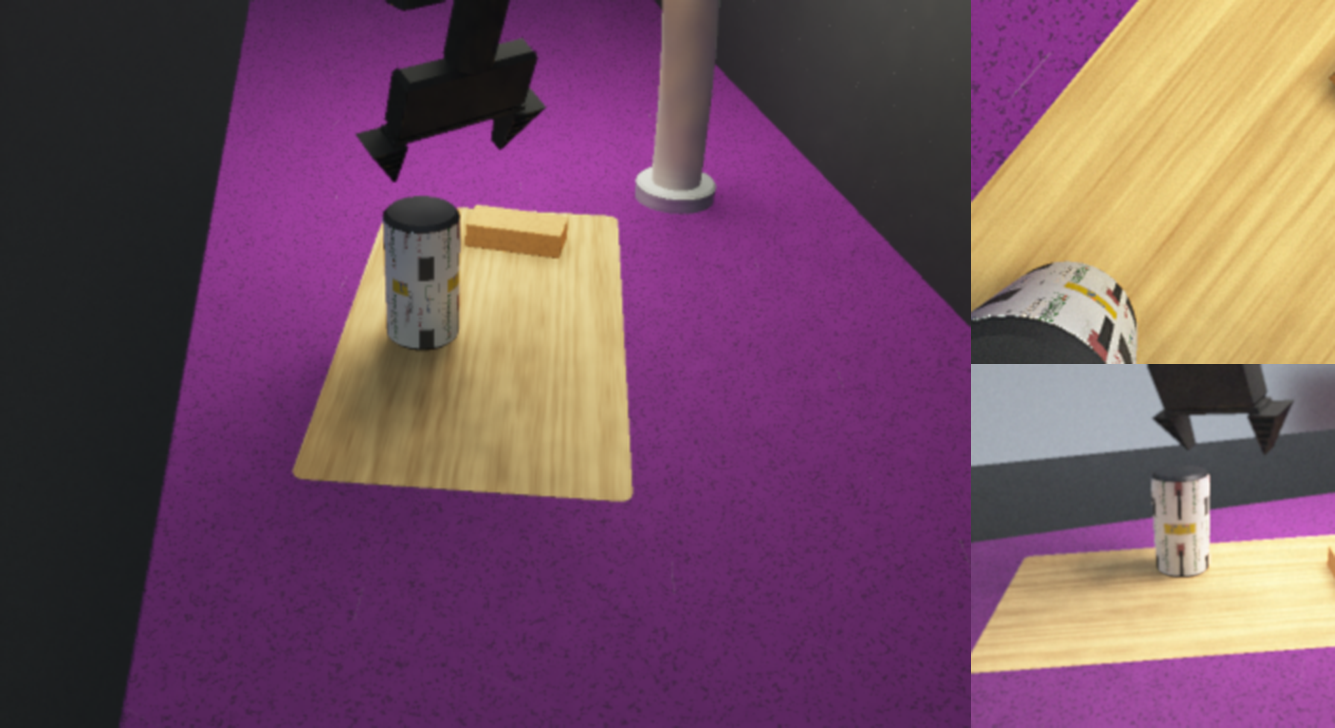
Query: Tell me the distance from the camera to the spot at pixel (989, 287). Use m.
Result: Roughly 0.269 meters from the viewpoint.
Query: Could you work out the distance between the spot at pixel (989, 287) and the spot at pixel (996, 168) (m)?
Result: Close to 0.056 meters.
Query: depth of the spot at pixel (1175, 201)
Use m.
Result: Roughly 0.271 meters.
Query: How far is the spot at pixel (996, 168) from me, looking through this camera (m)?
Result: The camera is 0.270 meters from the spot at pixel (996, 168).
